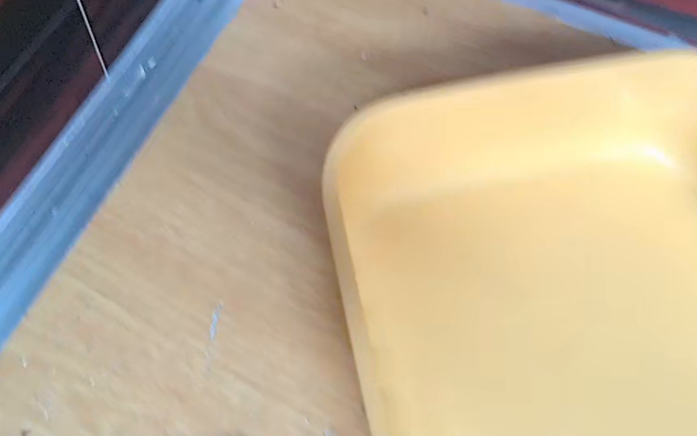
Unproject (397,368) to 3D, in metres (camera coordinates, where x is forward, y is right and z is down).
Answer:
(0.299, 0.022, 0.071)

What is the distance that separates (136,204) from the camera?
32.6cm

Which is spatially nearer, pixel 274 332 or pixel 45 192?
pixel 274 332

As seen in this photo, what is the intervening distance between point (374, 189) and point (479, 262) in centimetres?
6.8

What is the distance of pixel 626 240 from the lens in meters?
0.341

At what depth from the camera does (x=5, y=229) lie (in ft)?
1.097

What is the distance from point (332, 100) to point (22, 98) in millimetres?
201

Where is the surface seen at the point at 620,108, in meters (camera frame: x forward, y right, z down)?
(0.332, 0.147, -0.059)

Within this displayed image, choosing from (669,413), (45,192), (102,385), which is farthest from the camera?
(45,192)

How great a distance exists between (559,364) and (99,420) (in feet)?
0.780

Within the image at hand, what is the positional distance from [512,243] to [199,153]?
0.193 m

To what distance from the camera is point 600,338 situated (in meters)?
0.320

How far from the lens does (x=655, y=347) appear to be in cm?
32.3

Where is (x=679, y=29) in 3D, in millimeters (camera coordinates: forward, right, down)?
(408, 220, -123)

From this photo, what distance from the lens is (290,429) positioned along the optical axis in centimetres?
29.0

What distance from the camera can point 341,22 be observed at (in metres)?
0.404

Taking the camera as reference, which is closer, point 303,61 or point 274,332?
point 274,332

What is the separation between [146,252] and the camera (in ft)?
1.035

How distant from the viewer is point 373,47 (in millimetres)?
397

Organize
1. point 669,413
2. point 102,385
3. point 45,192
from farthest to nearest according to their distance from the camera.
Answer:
point 45,192
point 669,413
point 102,385

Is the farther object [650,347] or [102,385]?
[650,347]

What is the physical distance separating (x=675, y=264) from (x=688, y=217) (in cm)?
2.6

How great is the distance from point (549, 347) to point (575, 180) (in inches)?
3.73
